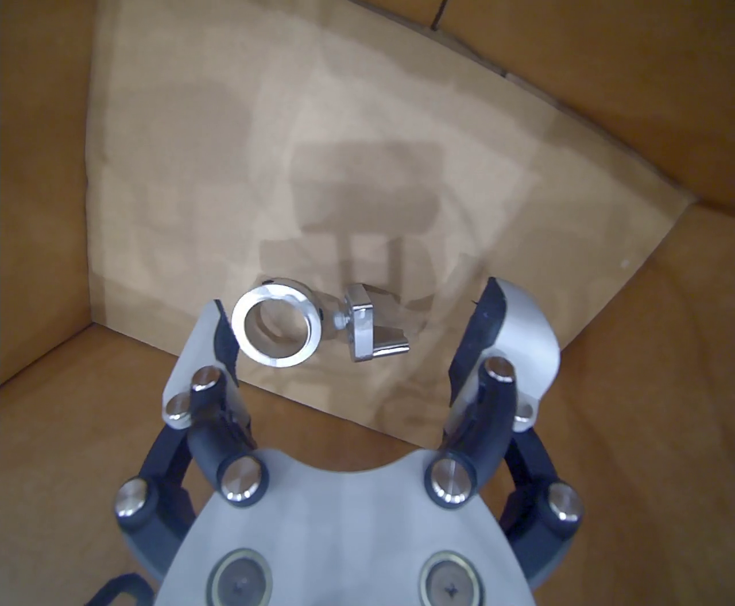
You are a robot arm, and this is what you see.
Along the camera's viewing axis, the point at (84, 138) is 13 cm out.
From the look of it, the point at (150, 108) is 12 cm from the camera.
The range from the camera to the point at (192, 437) is 7 cm.
The point at (399, 126) and the point at (181, 528) differ in depth, and the closer of them is the point at (181, 528).
Taking depth into account, the point at (181, 528) and the point at (390, 238) are 13 cm apart.
From the viewpoint of this photo, the point at (390, 238) is 14 cm away.
From the lens, the point at (524, 360) is about 8 cm away.
